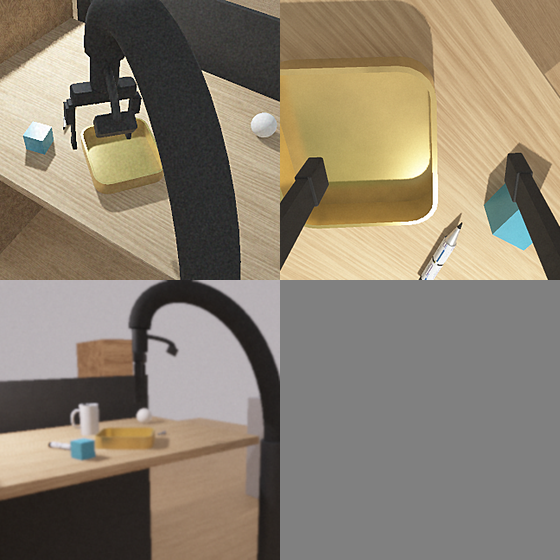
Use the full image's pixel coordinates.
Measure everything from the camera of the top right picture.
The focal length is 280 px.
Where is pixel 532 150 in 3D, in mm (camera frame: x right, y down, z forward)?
(135, 12, 334)

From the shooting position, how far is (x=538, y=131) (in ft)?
1.06

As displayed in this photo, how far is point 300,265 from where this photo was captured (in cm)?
42.7

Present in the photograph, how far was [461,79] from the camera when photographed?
293mm

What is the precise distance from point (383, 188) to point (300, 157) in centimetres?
10.4

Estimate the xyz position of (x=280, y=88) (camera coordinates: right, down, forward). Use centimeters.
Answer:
(-14.3, -5.3, 29.6)

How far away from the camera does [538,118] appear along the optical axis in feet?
1.03

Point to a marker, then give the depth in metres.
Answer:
(439, 258), 0.397 metres

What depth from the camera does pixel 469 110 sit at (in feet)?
1.02

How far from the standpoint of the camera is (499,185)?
359mm

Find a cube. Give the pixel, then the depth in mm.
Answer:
[507, 219], 319 mm

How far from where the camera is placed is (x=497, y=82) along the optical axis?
0.968 ft

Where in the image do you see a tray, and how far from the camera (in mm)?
(352, 136), 322 mm

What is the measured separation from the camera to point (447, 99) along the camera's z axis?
0.997ft
